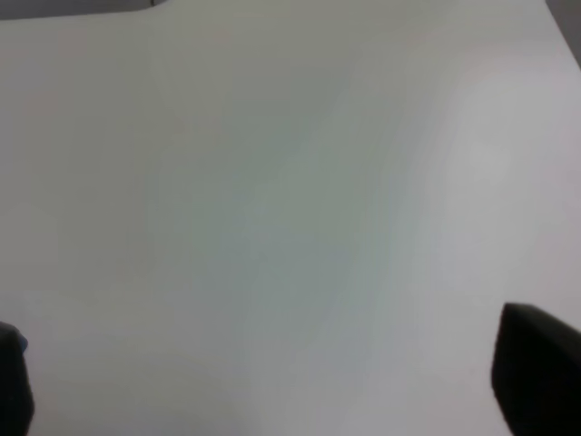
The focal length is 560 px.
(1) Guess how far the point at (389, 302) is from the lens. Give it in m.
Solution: Approximately 0.400 metres.
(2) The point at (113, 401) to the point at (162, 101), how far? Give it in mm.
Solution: Approximately 281 millimetres.
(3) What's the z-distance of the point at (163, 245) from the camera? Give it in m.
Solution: Approximately 0.434 metres.
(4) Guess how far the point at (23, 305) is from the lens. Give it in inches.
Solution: Approximately 16.1 inches.
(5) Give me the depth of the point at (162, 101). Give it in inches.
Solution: Approximately 20.7 inches.
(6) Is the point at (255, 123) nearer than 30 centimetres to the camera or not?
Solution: Nope.
